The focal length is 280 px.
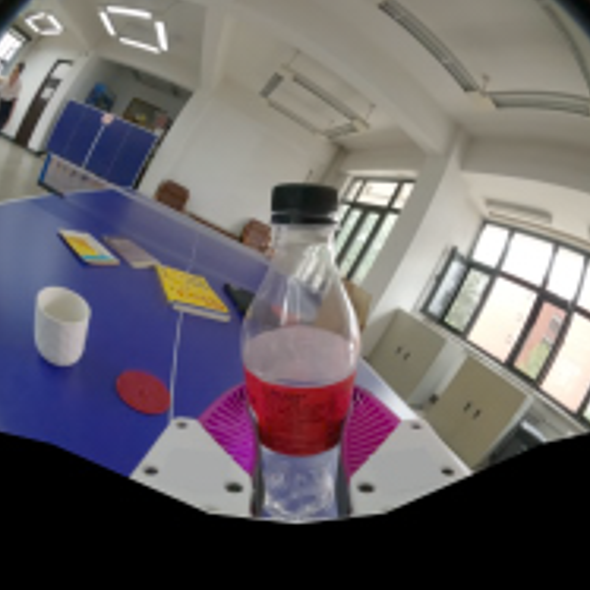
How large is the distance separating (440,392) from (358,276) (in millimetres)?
2472

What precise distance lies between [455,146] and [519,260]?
1.960 metres

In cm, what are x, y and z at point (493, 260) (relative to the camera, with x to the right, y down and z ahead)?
(314.7, -48.3, 350.5)

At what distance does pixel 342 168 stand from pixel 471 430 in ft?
19.966

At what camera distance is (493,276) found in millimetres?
3417

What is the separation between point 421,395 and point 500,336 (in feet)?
5.062

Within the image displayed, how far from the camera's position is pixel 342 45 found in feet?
6.872

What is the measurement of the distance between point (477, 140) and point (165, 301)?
166.80 inches

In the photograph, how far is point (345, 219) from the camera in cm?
576.7

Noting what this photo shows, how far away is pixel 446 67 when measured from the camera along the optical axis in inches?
62.13

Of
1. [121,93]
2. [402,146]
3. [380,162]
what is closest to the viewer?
[402,146]

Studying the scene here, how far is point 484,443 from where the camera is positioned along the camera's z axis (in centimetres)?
183.4

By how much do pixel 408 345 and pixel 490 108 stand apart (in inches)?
112.51

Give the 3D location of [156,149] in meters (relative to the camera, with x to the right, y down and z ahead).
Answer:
(-3.206, -3.250, 5.079)

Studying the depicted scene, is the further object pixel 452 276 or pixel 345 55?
pixel 452 276

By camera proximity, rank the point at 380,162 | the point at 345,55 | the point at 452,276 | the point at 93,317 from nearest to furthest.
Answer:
the point at 93,317 → the point at 345,55 → the point at 452,276 → the point at 380,162

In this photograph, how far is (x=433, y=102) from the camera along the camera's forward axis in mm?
2660

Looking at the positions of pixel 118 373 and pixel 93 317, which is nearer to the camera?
pixel 118 373

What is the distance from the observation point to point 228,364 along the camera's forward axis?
0.584 m

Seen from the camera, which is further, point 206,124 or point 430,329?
point 206,124

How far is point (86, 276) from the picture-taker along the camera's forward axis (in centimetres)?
52.4

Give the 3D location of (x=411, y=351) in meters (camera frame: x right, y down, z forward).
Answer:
(1.371, 0.689, 3.016)

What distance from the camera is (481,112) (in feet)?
7.426
